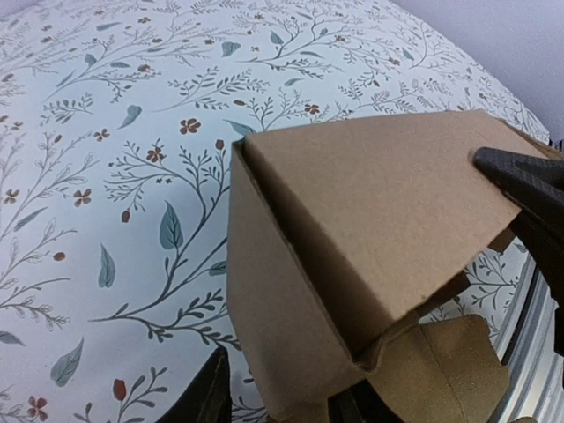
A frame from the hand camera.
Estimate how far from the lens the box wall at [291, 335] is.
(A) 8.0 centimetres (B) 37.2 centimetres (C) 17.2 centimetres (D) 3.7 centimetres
(A)
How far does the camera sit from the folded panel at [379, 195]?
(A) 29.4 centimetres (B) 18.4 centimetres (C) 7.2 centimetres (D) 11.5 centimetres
(C)
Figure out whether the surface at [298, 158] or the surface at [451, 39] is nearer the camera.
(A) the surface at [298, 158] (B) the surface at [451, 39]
(A)
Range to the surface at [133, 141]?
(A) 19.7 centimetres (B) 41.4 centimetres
(A)
